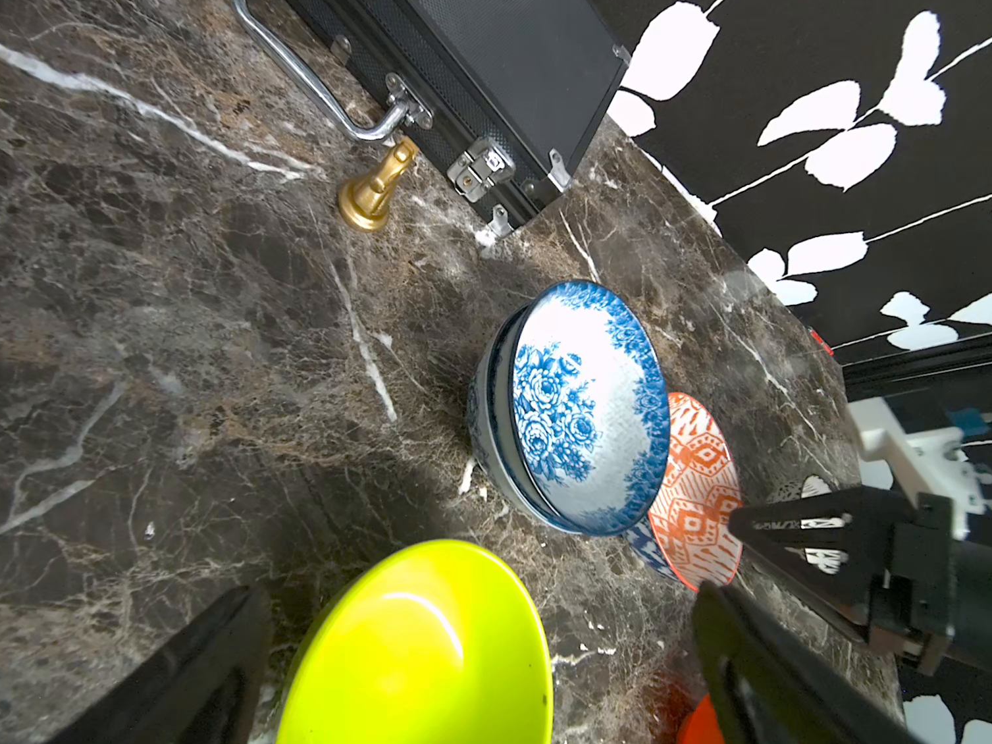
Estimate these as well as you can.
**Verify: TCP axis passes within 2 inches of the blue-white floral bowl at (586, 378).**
No

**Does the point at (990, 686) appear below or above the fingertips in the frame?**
Below

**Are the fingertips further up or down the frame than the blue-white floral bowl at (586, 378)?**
Down

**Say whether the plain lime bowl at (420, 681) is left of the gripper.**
Yes

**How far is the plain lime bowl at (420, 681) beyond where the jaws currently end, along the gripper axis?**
0.053 metres

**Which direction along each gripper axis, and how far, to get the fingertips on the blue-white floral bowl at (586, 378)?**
0.065 metres right, 0.048 metres down and 0.176 metres forward

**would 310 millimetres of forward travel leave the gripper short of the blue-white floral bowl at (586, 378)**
No

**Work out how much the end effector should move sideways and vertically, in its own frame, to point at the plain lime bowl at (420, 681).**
0.027 metres left and 0.123 metres down

